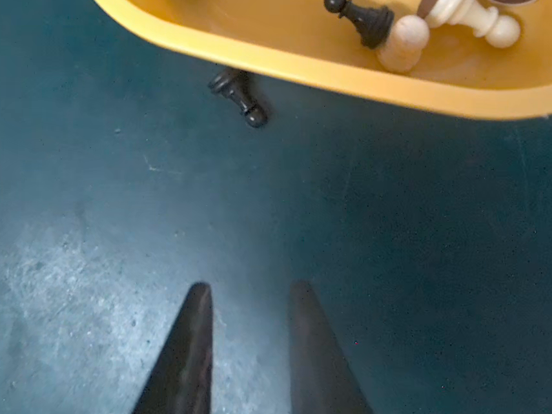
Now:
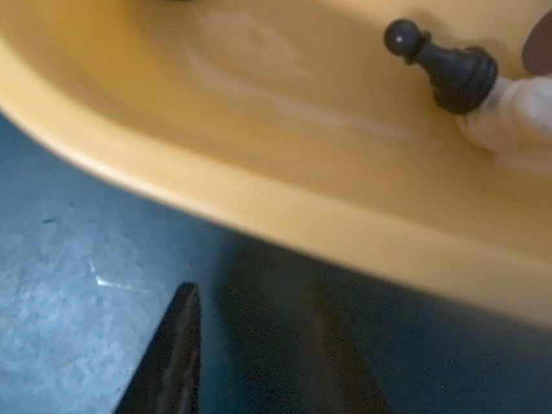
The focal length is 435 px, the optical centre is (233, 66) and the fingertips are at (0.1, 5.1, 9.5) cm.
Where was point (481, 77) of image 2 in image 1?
[382, 21]
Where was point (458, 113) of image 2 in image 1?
[373, 47]
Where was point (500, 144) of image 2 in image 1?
[402, 66]
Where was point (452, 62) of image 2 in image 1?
[365, 14]
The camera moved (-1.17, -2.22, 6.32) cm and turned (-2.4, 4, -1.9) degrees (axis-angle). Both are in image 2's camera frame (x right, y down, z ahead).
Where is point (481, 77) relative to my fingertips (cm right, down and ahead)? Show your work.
In image 1: (382, 21)
Lens distortion: small
With the camera's turn undone = (382, 21) rotated by (2.4, -4, 1.9) degrees = (351, 8)
Parallax in x = 351 - 481 = -130 px
Pixels from centre = 351 - 233 = 118 px
Depth = (focal length × move right - pixels from centre × move ahead) / parallax = (435 × (-1.17) - 118 × 6.32) / (-130) = (-508.95 - 745.76) / (-130) = -1254.71 / (-130) = 9.7 cm
Right of the camera = (x - centre x) × depth / focal length = (481 - 233) × 9.7 / 435 = 5.5 cm
Down from the camera = (y - centre y) × depth / focal length = (77 - 66) × 9.7 / 435 = 0.2 cm
From the fingertips = (right, down, depth) - fingertips = (5.5, 0.2, 9.7) - (0.1, 5.1, 9.5) = (5.4, -4.9, 0.2) cm
Between the fingers? no
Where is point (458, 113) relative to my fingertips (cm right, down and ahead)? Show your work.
In image 1: (373, 47)
Lens distortion: small
With the camera's turn undone = (373, 47) rotated by (2.4, -4, 1.9) degrees = (341, 33)
Parallax in x = 341 - 458 = -117 px
Pixels from centre = 341 - 233 = 108 px
Depth = (focal length × move right - pixels from centre × move ahead) / parallax = (435 × (-1.17) - 108 × 6.32) / (-117) = (-508.95 - 682.56) / (-117) = -1191.51 / (-117) = 10.2 cm
Right of the camera = (x - centre x) × depth / focal length = (458 - 233) × 10.2 / 435 = 5.3 cm
Down from the camera = (y - centre y) × depth / focal length = (113 - 66) × 10.2 / 435 = 1.1 cm
From the fingertips = (right, down, depth) - fingertips = (5.3, 1.1, 10.2) - (0.1, 5.1, 9.5) = (5.2, -4.0, 0.7) cm
Between the fingers? no
